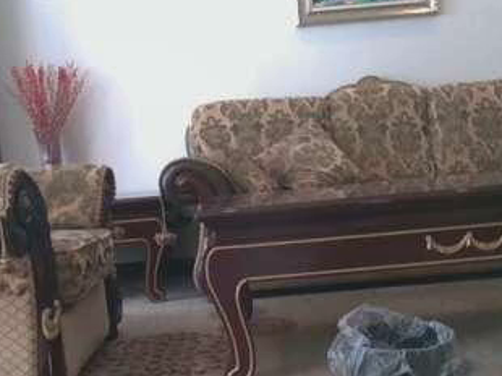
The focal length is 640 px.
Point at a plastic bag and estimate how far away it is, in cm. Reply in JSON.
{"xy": [368, 346], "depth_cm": 123.4}
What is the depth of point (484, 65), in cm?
368.4
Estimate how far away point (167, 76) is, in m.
3.696
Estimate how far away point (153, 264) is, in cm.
305.0
